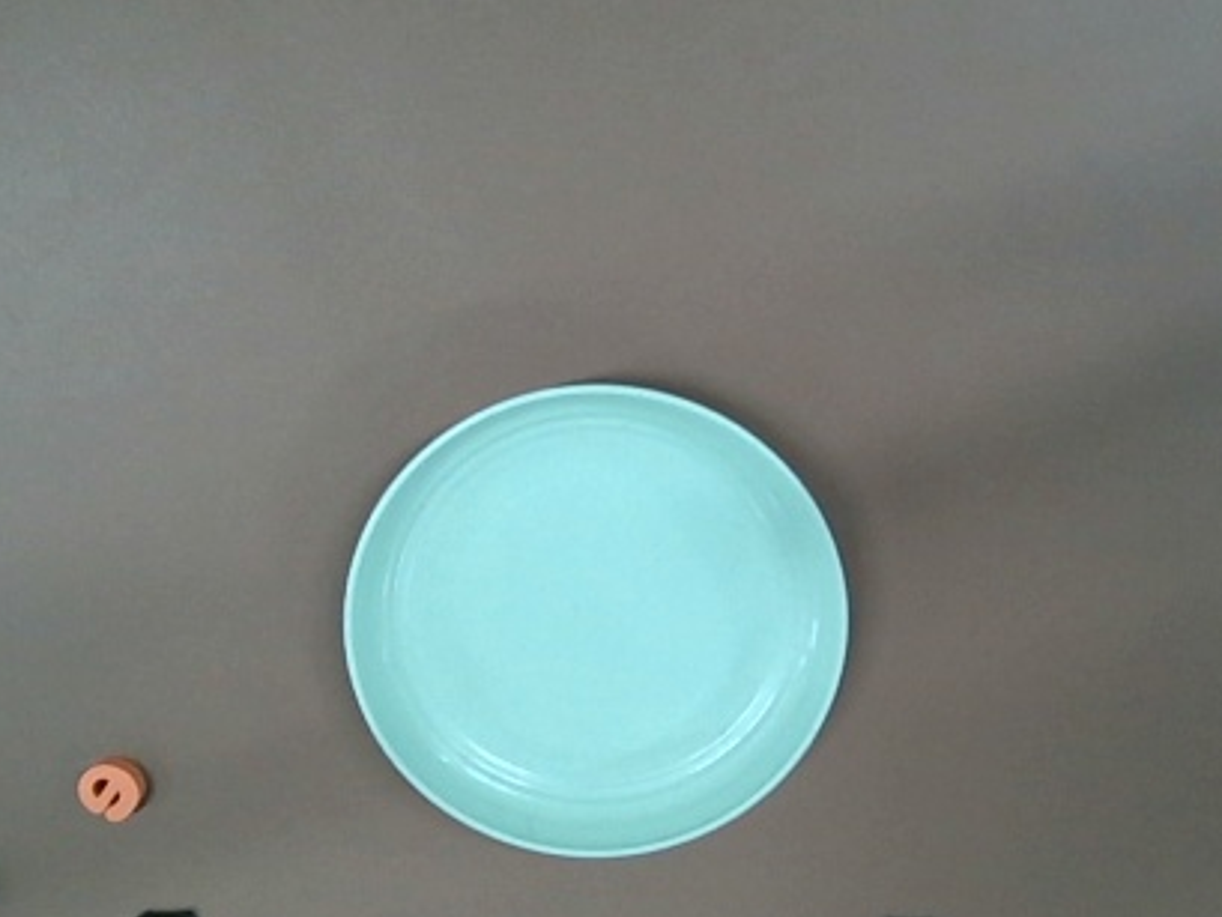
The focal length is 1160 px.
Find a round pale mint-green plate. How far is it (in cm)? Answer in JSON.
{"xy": [599, 595], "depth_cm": 47.4}
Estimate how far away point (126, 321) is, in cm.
44.3
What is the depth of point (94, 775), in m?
0.49
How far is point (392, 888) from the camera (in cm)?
51.4
